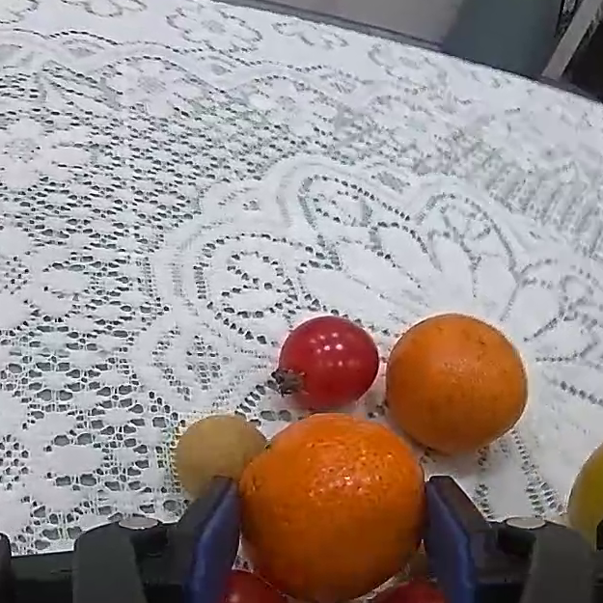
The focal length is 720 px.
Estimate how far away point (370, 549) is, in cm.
14.2
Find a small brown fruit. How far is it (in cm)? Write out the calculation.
Location: (220, 447)
Endpoints: (173, 468), (260, 432)
Apparent size = √((260 − 173)² + (468 − 432)²) = 94 px
True size ≈ 2.6 cm
Distance = focal length × true size / apparent size = 720 × 2.6 / 94 = 19.9 cm
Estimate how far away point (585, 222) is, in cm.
41.0
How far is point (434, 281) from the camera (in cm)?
30.6
